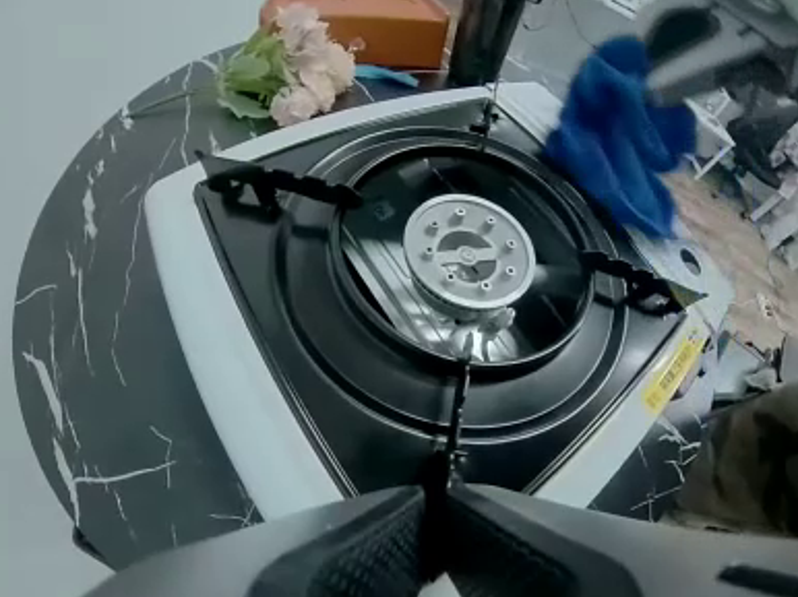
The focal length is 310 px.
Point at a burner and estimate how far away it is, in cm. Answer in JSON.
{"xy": [462, 250], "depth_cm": 15.2}
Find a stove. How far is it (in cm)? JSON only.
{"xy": [302, 335], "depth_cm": 12.0}
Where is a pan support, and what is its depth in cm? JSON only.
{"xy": [462, 414], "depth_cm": 13.1}
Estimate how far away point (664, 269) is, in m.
0.175
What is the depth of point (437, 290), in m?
0.143
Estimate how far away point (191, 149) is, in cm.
25.5
